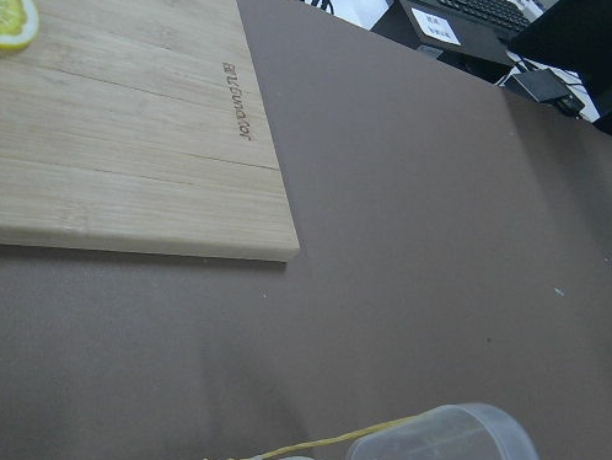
Prompt: Need depth of point x=5, y=199 from the camera.
A: 0.272 meters B: 0.063 meters C: 0.131 meters
Response: A

Prompt: What's the straight distance from point x=54, y=106 over to point x=455, y=322?
A: 0.323 meters B: 0.637 meters C: 1.256 meters
Response: A

Prompt: Find the distance between point x=522, y=376 and the camera.
A: 0.466 meters B: 0.966 meters C: 2.003 meters
Response: A

Prompt: Which is closer to the camera if you compare point x=364, y=417 and point x=455, y=322?
A: point x=455, y=322 B: point x=364, y=417
Response: B

Prompt: Estimate depth: point x=220, y=182.
A: 0.360 meters B: 0.586 meters
Response: A

Prompt: What's the distance to point x=607, y=346 from the camera position?
A: 0.570 meters B: 2.506 meters C: 1.195 meters D: 0.272 meters
Response: A

Prompt: Tell me how far into the scene point x=54, y=106 sits, measured from the camera.
A: 0.316 meters B: 0.496 meters
Response: A

